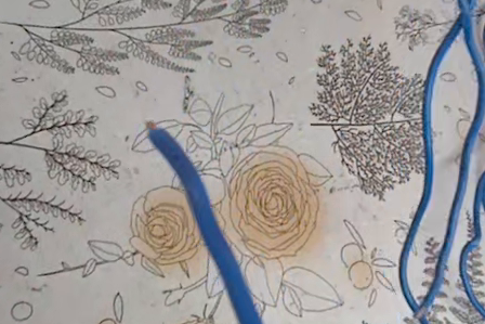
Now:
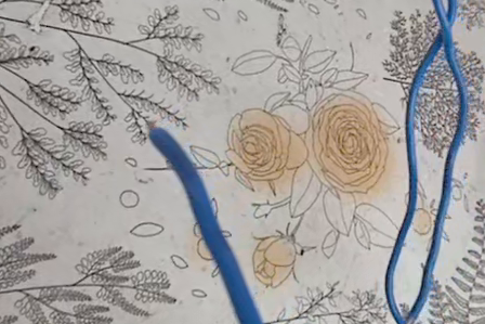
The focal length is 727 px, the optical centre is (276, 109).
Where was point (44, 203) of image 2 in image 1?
out of view
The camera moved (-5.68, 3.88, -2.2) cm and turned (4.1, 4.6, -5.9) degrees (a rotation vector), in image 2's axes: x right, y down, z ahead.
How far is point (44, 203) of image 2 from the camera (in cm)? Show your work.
Same point in image 1: out of view, so can't triangulate
Depth ≈ 22.8 cm
